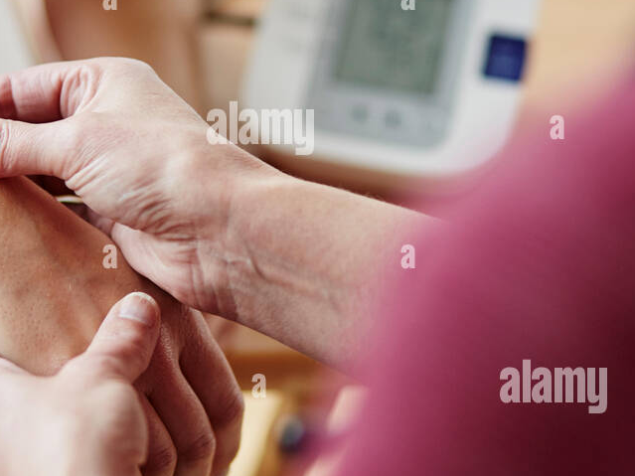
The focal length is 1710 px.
<question>Distance of the spot at pixel (145, 192) from the lens in millimeters? Return JSON.</question>
<answer>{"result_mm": 685}</answer>
<question>What's the camera's distance to the blood pressure monitor in millimeters? Return JSON.</question>
<answer>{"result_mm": 922}</answer>
<question>How far into the scene is the spot at pixel (507, 326), counting from the camera in millimeters? Return JSON.</question>
<answer>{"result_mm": 490}</answer>
<question>I need to know which of the spot at pixel (111, 352) and the spot at pixel (389, 110) is farther from the camera. Return JSON.</question>
<answer>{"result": "spot at pixel (389, 110)"}</answer>
